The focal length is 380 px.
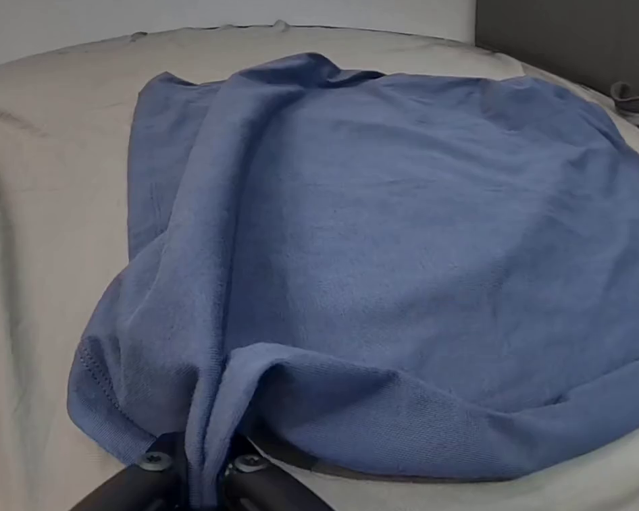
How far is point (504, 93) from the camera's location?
1.264ft

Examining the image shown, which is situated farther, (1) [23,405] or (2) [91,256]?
(2) [91,256]

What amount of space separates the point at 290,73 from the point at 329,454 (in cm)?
33.5

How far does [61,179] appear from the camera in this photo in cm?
24.0

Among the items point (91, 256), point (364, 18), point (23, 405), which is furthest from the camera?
point (364, 18)

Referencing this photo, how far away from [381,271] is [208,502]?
0.407ft

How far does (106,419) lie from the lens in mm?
104

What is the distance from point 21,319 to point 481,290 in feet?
0.70

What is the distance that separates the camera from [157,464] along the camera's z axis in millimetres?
75

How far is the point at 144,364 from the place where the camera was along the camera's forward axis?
105mm

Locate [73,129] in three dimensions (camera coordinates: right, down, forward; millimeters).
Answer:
(-244, -136, 325)

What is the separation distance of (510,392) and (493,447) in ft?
0.10

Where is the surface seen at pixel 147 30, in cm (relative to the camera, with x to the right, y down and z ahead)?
(-55.1, -82.1, 112.1)

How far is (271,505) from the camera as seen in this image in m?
0.07

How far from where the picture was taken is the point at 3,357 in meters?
0.12

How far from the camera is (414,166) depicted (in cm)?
25.8

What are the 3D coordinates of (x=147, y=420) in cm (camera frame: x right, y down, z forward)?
(-5.1, 5.2, 10.3)

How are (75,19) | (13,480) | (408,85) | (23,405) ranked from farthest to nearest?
(75,19) → (408,85) → (23,405) → (13,480)

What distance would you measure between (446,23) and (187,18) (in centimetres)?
100.1

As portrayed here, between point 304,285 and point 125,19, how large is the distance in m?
1.40

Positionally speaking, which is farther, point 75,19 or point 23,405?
point 75,19

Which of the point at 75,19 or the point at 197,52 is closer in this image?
the point at 197,52

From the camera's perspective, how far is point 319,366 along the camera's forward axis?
10.4 cm
